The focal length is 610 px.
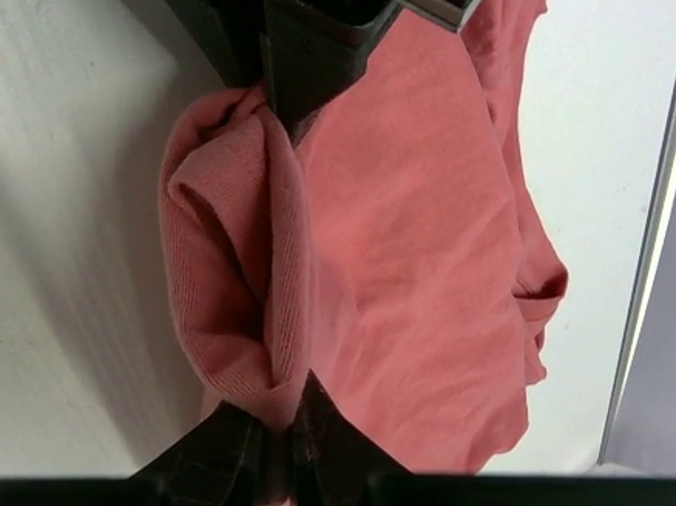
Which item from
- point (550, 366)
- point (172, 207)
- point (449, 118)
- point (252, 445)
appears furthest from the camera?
point (550, 366)

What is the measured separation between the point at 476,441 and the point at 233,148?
0.292 m

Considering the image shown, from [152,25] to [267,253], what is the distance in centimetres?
8.2

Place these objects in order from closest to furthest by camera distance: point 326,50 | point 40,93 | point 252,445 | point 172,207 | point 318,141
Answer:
point 252,445
point 326,50
point 172,207
point 40,93
point 318,141

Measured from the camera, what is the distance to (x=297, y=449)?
0.284ft

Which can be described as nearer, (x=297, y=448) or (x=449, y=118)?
(x=297, y=448)

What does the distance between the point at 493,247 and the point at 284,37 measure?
0.667ft

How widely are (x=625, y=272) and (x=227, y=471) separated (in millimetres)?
487

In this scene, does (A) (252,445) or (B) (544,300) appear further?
(B) (544,300)

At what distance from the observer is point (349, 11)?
0.101m

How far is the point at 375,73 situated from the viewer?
211mm

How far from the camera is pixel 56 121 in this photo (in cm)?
15.9

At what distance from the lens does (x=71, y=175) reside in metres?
0.167

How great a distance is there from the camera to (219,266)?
0.415 feet

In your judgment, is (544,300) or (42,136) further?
(544,300)

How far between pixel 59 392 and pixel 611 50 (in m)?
0.322

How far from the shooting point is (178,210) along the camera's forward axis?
0.428 feet

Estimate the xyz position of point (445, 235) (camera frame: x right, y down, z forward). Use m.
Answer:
(0.045, -0.007, 0.265)

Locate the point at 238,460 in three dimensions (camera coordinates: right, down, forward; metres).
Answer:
(-0.013, 0.028, 0.080)

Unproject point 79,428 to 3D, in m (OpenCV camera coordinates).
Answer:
(-0.090, 0.061, 0.202)

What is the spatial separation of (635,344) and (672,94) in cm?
25.9

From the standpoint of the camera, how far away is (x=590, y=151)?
37.6cm

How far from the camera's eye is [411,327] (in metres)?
0.276
